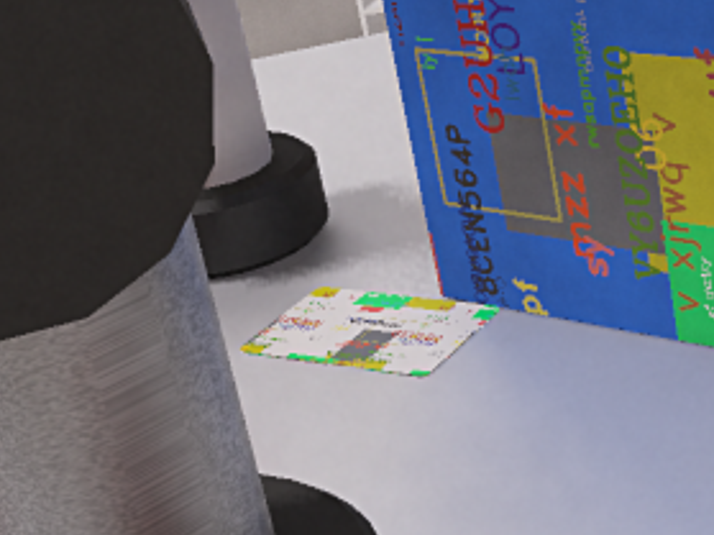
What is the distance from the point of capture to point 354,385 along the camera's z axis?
64.5cm

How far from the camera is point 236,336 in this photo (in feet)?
2.300

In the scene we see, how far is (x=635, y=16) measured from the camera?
57.3 centimetres

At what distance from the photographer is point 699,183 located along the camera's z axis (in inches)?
23.04

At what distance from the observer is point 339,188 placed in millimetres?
822
